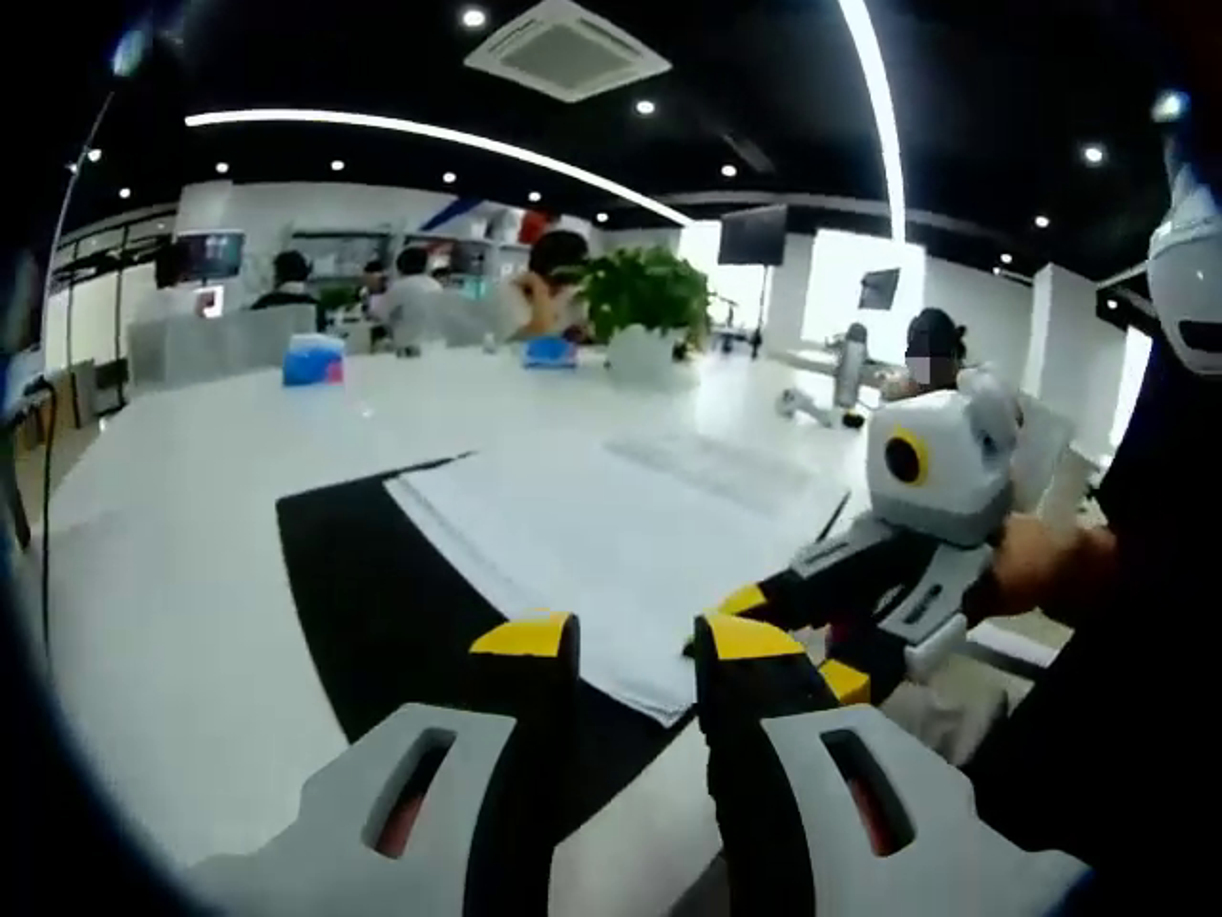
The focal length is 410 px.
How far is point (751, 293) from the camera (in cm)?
472.7
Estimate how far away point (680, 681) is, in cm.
16.2
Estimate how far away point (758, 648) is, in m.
0.084
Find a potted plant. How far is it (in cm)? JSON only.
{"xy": [646, 297], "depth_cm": 77.9}
